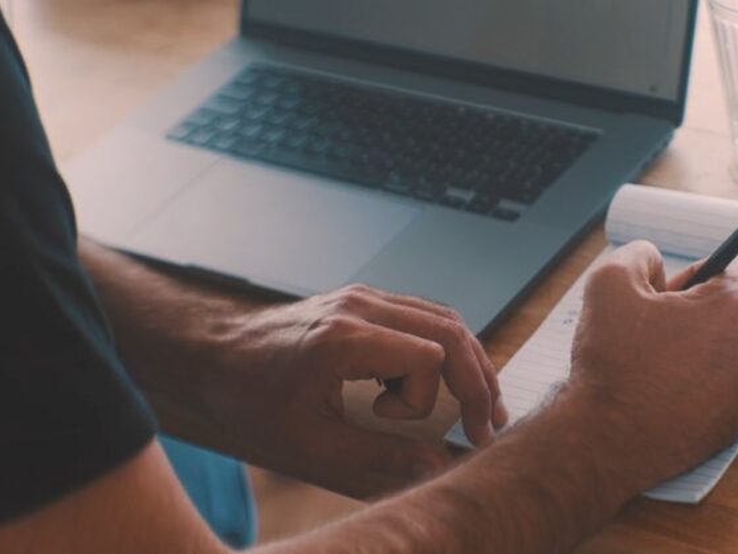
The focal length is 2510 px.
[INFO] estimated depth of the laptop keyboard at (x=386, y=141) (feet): 5
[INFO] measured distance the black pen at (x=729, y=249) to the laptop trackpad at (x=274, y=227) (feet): 1
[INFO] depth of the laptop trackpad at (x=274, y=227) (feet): 5
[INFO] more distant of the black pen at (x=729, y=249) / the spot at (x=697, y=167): spot at (x=697, y=167)
